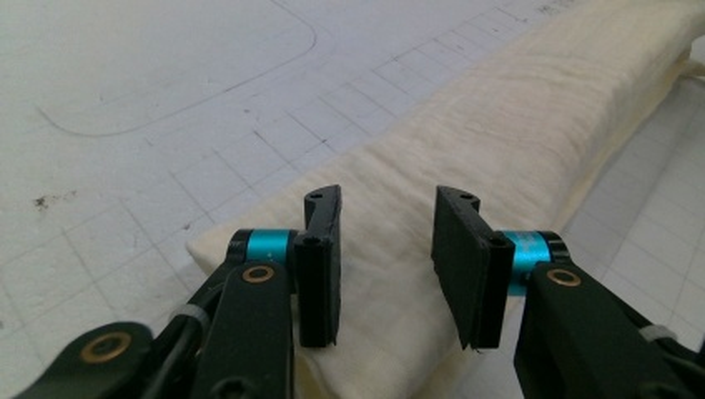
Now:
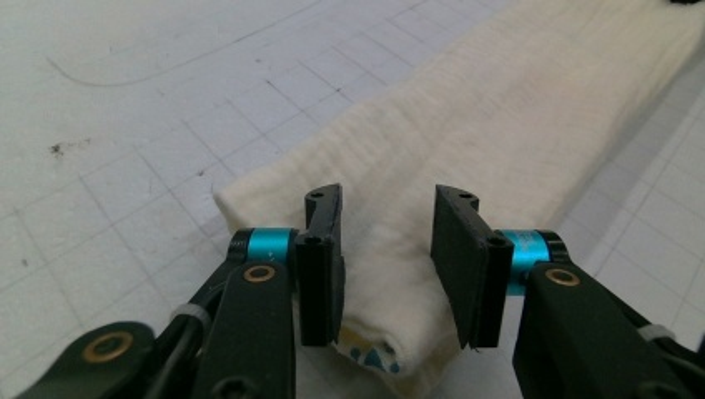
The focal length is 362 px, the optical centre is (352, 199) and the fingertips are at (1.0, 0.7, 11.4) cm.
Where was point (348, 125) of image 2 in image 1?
[333, 169]
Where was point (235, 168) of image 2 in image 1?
[220, 221]
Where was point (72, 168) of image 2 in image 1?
[56, 222]
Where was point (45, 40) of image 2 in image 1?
[36, 89]
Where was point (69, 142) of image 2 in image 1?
[54, 194]
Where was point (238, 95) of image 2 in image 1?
[226, 146]
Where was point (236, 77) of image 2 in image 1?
[225, 127]
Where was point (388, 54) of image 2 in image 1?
[372, 104]
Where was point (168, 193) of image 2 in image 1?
[153, 248]
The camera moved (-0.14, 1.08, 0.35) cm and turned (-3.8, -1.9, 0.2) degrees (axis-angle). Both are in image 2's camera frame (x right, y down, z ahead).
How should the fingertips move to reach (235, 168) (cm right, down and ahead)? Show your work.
Same point in image 1: (220, 221)
Lens distortion: small
With the camera's turn undone = (220, 221) rotated by (3.8, 1.9, -0.2) degrees = (234, 197)
Disparity in y = 197 - 168 = 29 px
Pixels from centre = 197 - 199 = -2 px
Depth = (focal length * move down - pixels from centre * move ahead) / disparity = (362 * 1.08 - (-2) * 0.35) / 29 = (390.96 - (-0.7)) / 29 = 391.66 / 29 = 13.5 cm
Right of the camera = (x - centre x) * depth / focal length = (235 - 352) * 13.5 / 362 = -4.4 cm
Down from the camera = (y - centre y) * depth / focal length = (168 - 199) * 13.5 / 362 = -1.2 cm
Offset = (right, down, depth) - fingertips = (-4.4, -1.2, 13.5) - (1.0, 0.7, 11.4) = (-5.4, -1.9, 2.1) cm
If I closed now, would that point be between the fingertips? no
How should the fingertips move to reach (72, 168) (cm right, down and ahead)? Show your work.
Same point in image 1: (56, 222)
Lens distortion: small
With the camera's turn undone = (56, 222) rotated by (3.8, 1.9, -0.2) degrees = (76, 199)
Disparity in y = 199 - 168 = 31 px
Pixels from centre = 199 - 199 = 0 px
Depth = (focal length * move down - pixels from centre * move ahead) / disparity = (362 * 1.08 - 0 * 0.35) / 31 = (390.96 - 0) / 31 = 390.96 / 31 = 12.6 cm
Right of the camera: about -9.9 cm
Down from the camera: about -1.1 cm
Offset = (right, down, depth) - fingertips = (-9.9, -1.1, 12.6) - (1.0, 0.7, 11.4) = (-10.9, -1.8, 1.2) cm
If I closed now, would that point be between the fingertips? no
